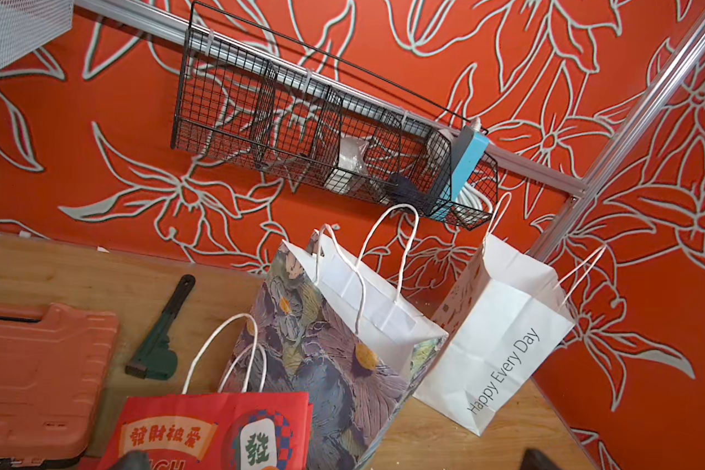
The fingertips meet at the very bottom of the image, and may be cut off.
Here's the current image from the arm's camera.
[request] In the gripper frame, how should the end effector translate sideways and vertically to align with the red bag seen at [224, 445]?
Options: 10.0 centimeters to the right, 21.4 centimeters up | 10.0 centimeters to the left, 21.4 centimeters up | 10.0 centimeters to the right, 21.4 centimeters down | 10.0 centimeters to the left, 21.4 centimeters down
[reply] 10.0 centimeters to the left, 21.4 centimeters down
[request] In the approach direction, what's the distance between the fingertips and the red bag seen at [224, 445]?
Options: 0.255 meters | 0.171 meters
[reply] 0.171 meters
